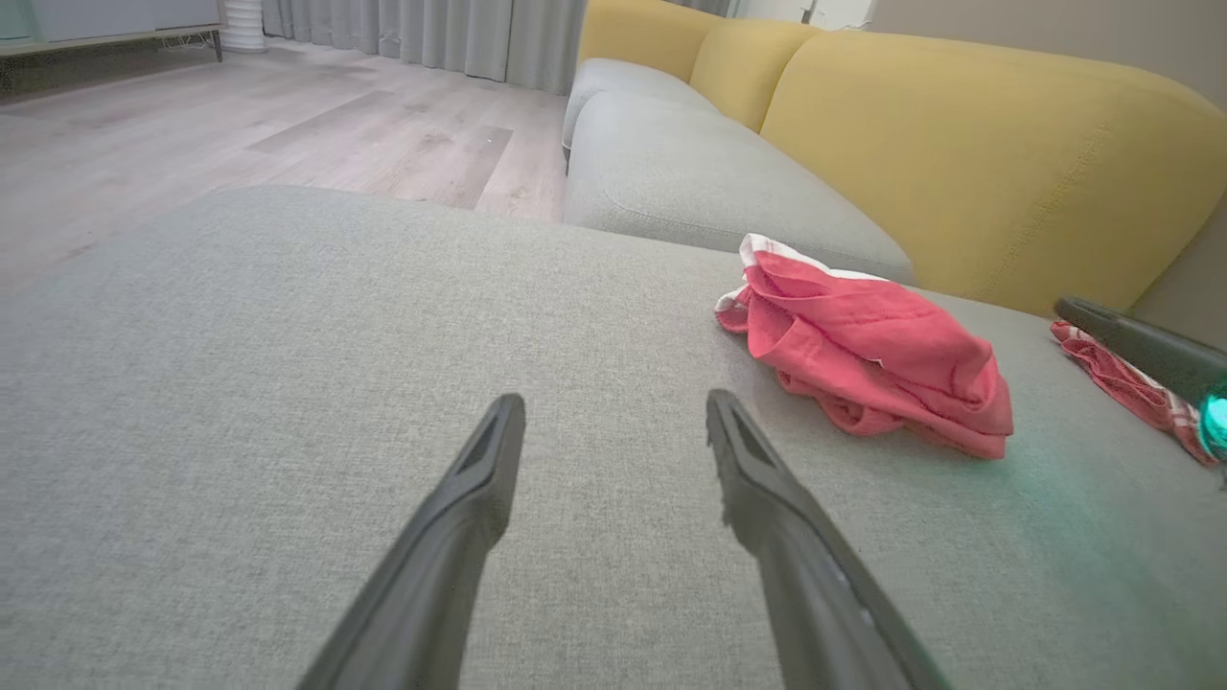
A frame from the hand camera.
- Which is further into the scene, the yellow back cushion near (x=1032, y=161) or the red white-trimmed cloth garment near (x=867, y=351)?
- the yellow back cushion
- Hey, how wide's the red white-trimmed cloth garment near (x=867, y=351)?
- Probably around 8.8 centimetres.
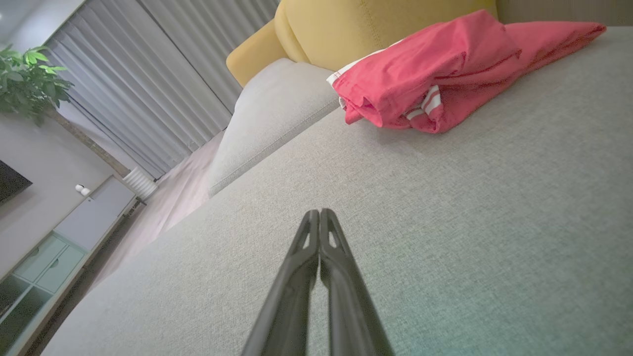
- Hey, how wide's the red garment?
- Probably around 7.9 centimetres.
